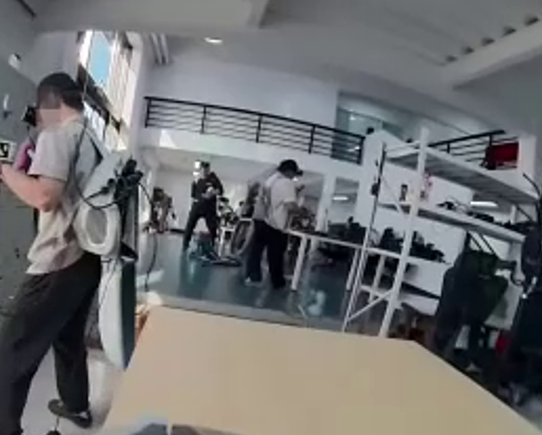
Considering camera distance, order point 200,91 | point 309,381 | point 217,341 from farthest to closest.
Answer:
1. point 200,91
2. point 217,341
3. point 309,381

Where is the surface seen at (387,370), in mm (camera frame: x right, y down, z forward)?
(353, 421, 862)

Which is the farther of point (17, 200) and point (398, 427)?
point (17, 200)

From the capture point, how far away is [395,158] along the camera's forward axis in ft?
9.656

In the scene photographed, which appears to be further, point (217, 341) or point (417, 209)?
point (417, 209)

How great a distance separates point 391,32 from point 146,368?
3.201 metres

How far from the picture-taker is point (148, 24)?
241.5 cm

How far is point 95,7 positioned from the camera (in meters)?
2.288

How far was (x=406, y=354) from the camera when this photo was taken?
3.447 ft

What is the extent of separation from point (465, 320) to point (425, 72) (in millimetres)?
2271

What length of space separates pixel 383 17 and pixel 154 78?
11.763ft

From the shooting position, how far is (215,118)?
493.7 cm

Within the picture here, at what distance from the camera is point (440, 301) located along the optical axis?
210.3cm

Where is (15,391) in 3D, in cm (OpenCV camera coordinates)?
(-90.0, 63.2, 78.3)

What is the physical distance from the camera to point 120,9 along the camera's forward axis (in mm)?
2336

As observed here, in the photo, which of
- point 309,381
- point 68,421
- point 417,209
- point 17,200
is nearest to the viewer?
point 309,381

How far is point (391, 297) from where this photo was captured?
2.490 m

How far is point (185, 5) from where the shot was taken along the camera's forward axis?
2.436 metres

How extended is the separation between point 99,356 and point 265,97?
4514 millimetres

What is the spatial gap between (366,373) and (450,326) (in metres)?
1.590

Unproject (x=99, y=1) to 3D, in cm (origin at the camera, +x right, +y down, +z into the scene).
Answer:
(-134.4, -198.3, 229.2)

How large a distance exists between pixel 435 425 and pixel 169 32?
310.7 centimetres

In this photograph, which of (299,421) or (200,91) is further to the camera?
(200,91)
